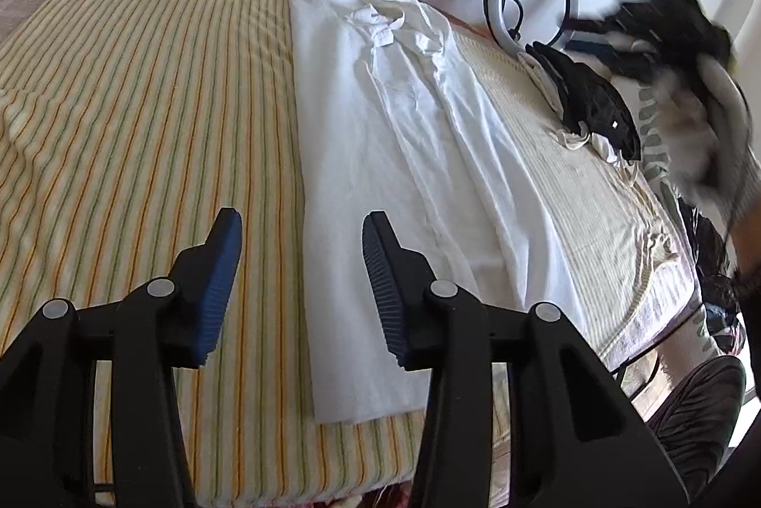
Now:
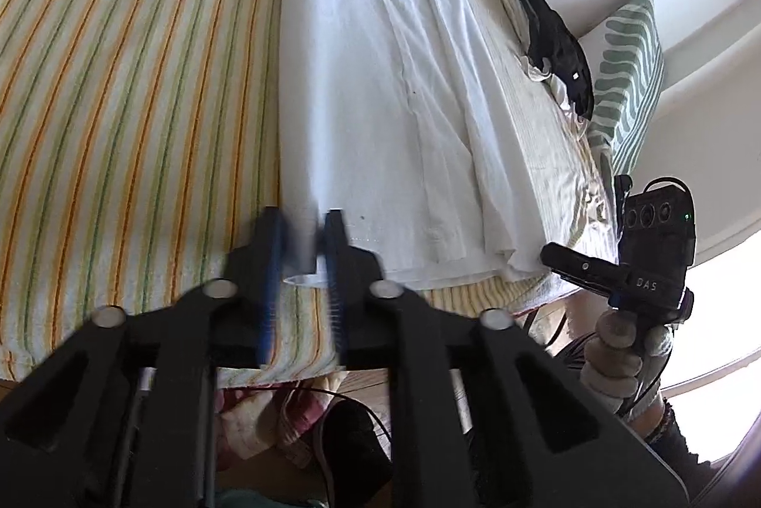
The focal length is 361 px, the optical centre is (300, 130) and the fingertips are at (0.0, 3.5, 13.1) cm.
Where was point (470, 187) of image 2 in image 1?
[503, 296]
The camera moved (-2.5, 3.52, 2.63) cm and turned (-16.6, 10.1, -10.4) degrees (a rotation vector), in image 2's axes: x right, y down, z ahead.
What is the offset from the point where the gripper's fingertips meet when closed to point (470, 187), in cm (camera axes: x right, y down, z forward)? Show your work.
In image 1: (503, 296)
Lens distortion: too large to triangulate
Estimated depth: about 19.4 cm
Right of the camera: about 10.0 cm
Down from the camera: about 3.4 cm
From the fingertips = (right, down, depth) - fingertips = (10.0, 3.4, 19.4) - (0.0, 3.5, 13.1) = (10.0, -0.1, 6.3) cm
Would the fingertips close on that exact spot? no
